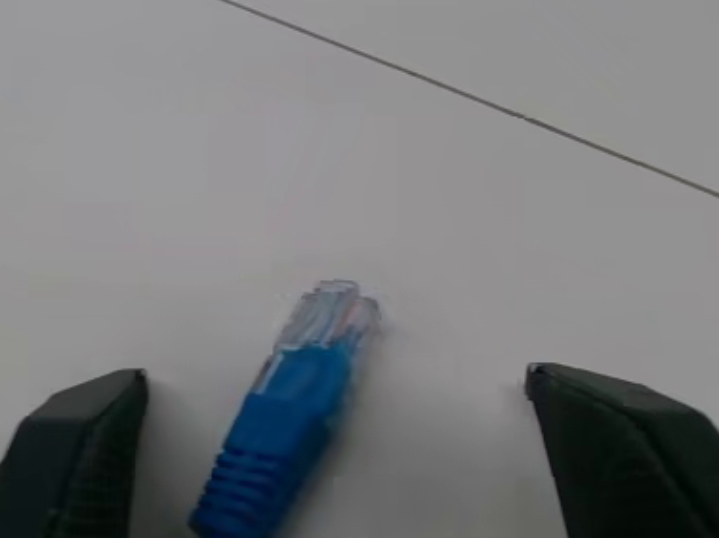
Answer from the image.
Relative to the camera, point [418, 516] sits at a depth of 10.3 centimetres.
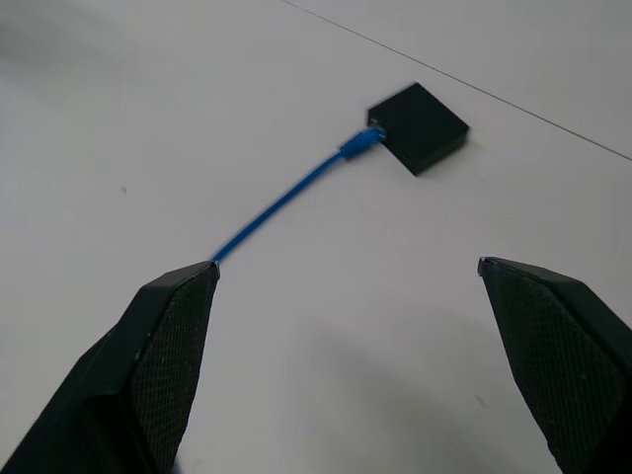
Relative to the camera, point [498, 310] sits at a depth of 9.5 centimetres.
